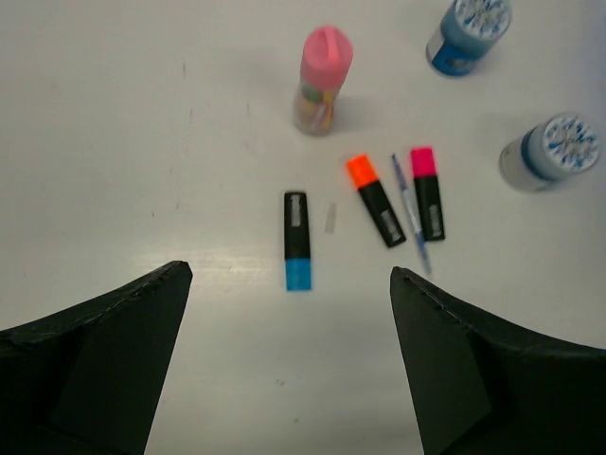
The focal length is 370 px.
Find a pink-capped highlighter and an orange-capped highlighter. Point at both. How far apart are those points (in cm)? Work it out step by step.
Pink-capped highlighter: at (421, 156), depth ≈ 41.9 cm
Orange-capped highlighter: at (369, 187), depth ≈ 40.6 cm
Offset across the image ≈ 7.1 cm
Depth offset = 41.9 - 40.6 = 1.3 cm
Straight-line distance = sqrt(offset across the image^2 + depth offset^2) = sqrt(7.1^2 + 1.3^2) = 7.2 cm
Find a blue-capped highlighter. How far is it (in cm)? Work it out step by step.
Position in the image: (297, 251)
Opposite edges: (295, 191), (299, 290)
Size in the image = sqrt((299 - 295)^2 + (290 - 191)^2) = 99 px
Real size ≈ 10.5 cm
Depth = focal length * real size / size in the image = 370 * 10.5 / 99 = 39.2 cm
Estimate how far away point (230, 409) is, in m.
0.370
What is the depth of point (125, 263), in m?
0.385
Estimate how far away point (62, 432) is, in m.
0.074
